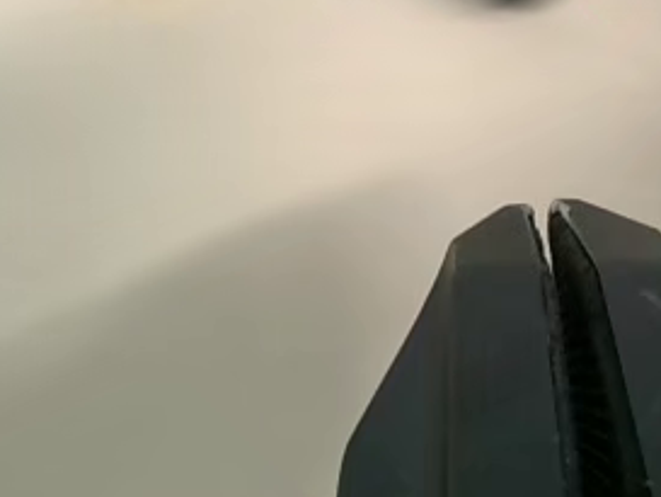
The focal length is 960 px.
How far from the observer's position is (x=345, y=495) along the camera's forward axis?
65 mm

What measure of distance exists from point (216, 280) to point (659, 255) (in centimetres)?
7.9

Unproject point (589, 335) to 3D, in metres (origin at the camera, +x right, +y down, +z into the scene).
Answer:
(0.020, 0.007, 0.073)

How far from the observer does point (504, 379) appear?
0.068 meters

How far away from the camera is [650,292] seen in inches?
2.86

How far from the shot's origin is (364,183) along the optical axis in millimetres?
154

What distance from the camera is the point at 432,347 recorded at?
74 millimetres

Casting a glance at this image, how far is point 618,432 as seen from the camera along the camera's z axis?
64mm

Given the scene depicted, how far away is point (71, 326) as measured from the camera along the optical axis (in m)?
0.138

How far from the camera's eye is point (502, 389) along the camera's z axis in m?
0.068

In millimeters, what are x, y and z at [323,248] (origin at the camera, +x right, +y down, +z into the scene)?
(-1, 0, 147)

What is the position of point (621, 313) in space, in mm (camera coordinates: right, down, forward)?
(22, 5, 71)

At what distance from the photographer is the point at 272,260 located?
5.71 inches
